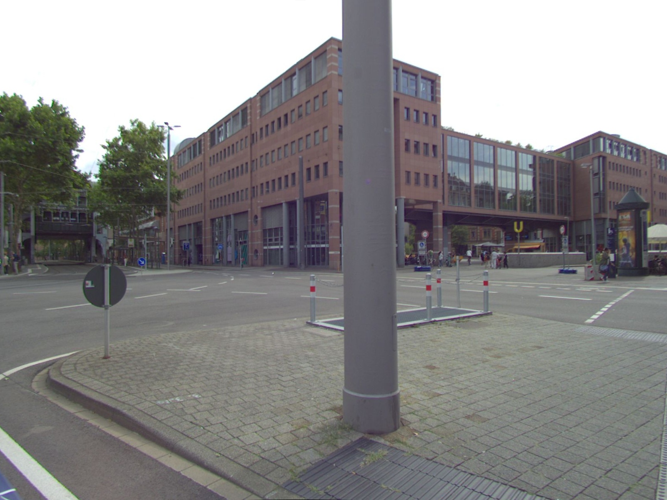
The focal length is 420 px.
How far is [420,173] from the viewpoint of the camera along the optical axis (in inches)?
1722

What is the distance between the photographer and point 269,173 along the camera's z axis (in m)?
45.9

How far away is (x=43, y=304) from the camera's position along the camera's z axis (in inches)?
478

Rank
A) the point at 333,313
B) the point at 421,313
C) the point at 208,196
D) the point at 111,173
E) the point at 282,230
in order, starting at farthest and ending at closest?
the point at 208,196
the point at 111,173
the point at 282,230
the point at 333,313
the point at 421,313

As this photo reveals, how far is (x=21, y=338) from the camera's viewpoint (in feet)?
24.9

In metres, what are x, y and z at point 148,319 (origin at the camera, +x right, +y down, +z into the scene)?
(-4.49, 1.63, 9.80)

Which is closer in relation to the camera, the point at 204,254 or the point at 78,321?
the point at 78,321

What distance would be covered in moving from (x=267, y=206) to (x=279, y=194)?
3031 millimetres

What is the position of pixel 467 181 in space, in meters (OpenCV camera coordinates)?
(17.91, -9.03, 57.69)

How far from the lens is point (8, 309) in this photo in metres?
11.2

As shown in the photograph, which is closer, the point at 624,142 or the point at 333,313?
the point at 333,313

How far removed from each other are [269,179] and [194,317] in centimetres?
3709

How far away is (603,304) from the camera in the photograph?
11.4 metres

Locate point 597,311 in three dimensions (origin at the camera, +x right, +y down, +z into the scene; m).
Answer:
(6.24, 1.41, 10.37)

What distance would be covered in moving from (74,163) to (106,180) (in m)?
9.98

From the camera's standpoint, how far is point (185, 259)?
63.5 meters

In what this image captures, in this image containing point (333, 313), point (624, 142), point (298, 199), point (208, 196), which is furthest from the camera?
point (624, 142)

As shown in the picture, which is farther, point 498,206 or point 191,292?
point 498,206

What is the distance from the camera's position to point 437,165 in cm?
4542

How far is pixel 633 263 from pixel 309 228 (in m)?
28.4

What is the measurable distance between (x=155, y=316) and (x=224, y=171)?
4814 centimetres

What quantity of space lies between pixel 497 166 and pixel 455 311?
2283 inches

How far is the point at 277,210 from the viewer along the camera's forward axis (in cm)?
4508
